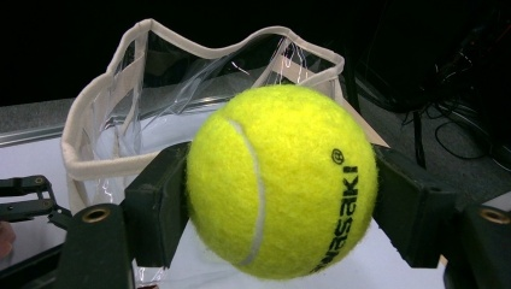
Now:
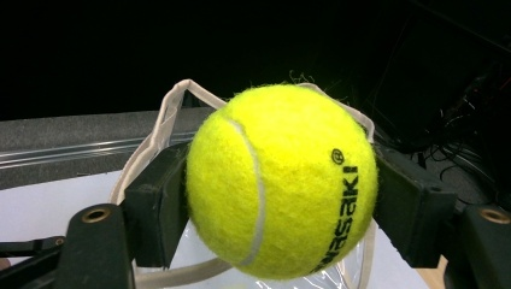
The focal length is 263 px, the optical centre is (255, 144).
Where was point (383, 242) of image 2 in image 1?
hidden
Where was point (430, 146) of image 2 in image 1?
[426, 104]
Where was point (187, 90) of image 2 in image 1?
[150, 31]
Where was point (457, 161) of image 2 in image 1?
[452, 118]
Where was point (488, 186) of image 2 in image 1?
[483, 139]
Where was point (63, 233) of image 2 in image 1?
[52, 186]
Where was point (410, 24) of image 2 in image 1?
out of view
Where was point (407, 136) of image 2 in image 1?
[402, 95]
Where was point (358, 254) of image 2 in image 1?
hidden
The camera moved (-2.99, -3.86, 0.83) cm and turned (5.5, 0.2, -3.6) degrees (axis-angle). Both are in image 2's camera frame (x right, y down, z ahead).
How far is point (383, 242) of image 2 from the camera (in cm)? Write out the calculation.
Same point in image 1: hidden, so can't triangulate
Depth by eye ≈ 38.0 cm
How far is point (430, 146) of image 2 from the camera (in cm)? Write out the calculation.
Same point in image 1: (426, 104)
Lens distortion: small
With the camera's turn undone = (426, 104) rotated by (-5.5, -0.2, 3.6) degrees = (425, 140)
Parallax in y = 140 − 146 = -6 px, too small to triangulate
Depth by eye ≈ 155.7 cm
